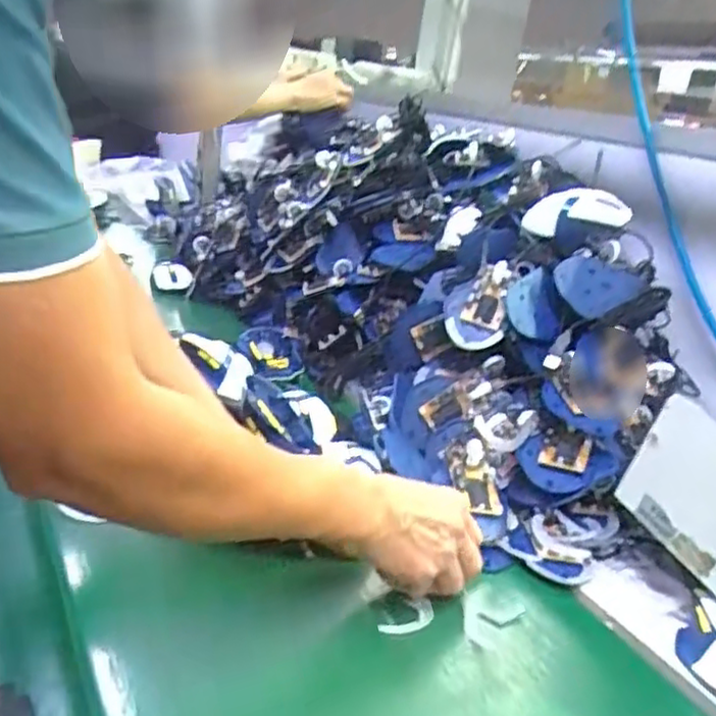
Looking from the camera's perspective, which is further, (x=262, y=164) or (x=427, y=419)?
(x=262, y=164)

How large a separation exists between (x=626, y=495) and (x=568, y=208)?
0.413 m

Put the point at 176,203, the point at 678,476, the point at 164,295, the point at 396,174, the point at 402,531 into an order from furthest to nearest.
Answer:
1. the point at 176,203
2. the point at 164,295
3. the point at 396,174
4. the point at 678,476
5. the point at 402,531

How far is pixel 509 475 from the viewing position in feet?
2.567

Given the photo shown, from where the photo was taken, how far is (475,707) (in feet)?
1.681

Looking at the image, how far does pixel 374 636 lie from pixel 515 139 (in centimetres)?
84.3

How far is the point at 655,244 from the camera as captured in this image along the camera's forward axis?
93.9 cm

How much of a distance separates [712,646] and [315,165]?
962mm

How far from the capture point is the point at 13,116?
0.321 m

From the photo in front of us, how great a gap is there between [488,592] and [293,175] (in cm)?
92.0

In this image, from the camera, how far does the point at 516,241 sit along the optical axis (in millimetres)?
954

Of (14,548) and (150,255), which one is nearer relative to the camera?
(14,548)

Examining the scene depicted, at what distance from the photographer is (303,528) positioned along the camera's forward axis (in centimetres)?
48.0

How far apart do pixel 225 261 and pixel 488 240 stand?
1.934ft

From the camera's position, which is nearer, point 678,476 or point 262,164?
point 678,476

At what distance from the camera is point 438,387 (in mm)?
839

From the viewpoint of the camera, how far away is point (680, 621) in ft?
2.078

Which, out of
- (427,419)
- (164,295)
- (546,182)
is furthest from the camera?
(164,295)

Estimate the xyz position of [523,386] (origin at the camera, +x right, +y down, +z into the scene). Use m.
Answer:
(0.195, 0.033, 0.842)

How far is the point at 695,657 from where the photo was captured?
0.574 metres

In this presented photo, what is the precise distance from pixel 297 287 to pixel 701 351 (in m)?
0.634

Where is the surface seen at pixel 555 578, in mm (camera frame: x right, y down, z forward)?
(178, 200, 648)

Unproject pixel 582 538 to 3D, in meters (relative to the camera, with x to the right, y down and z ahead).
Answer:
(0.221, 0.177, 0.706)
